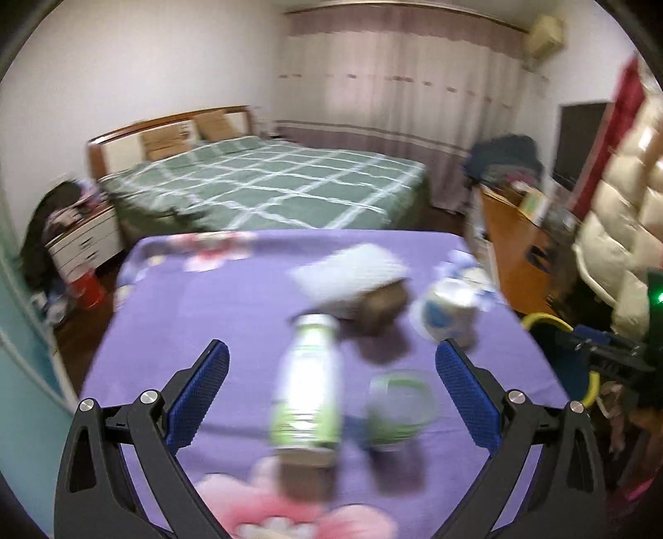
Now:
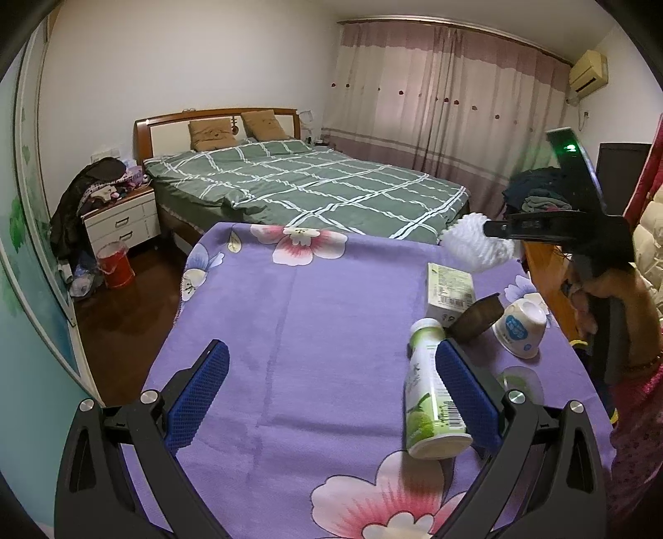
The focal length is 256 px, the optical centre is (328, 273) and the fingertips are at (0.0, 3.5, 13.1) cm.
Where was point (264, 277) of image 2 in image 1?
[175, 287]
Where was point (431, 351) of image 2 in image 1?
[303, 352]
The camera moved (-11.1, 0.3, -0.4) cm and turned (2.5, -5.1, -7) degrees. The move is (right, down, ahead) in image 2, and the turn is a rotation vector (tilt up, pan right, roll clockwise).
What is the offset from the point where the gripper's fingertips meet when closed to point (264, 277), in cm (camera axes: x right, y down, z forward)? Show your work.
In image 1: (175, 287)
Lens distortion: too large to triangulate
Estimated depth ≈ 36.0 cm
Right of the camera ≈ -9.3 cm
Down from the camera ≈ 0.7 cm
From the fingertips = (right, down, depth) - fingertips = (-9.3, 0.7, 36.0) - (0.0, 3.5, 13.1) = (-9.3, -2.8, 22.9) cm
Would the fingertips close on that exact spot? no
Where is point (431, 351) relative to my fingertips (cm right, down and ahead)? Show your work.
In image 1: (303, 352)
Lens distortion: too large to triangulate
Estimated depth ≈ 21.8 cm
Right of the camera ≈ 9.6 cm
Down from the camera ≈ 7.3 cm
From the fingertips = (right, down, depth) - fingertips = (9.6, 7.3, 21.8) - (0.0, 3.5, 13.1) = (9.6, 3.8, 8.7) cm
Would the fingertips close on that exact spot? no
